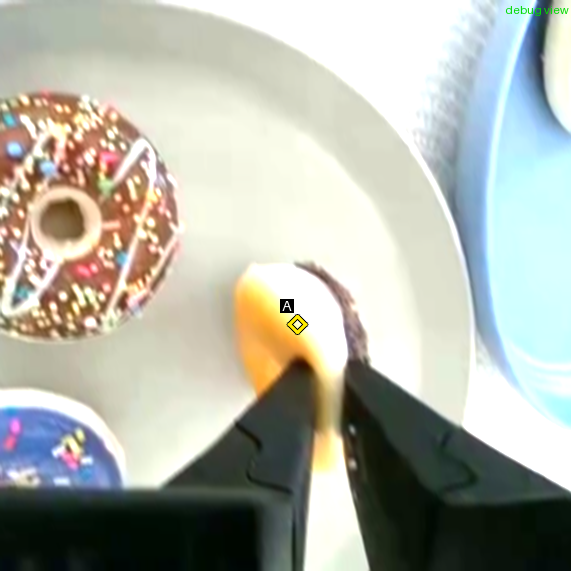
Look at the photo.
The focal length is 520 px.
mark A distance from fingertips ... 0.014 m
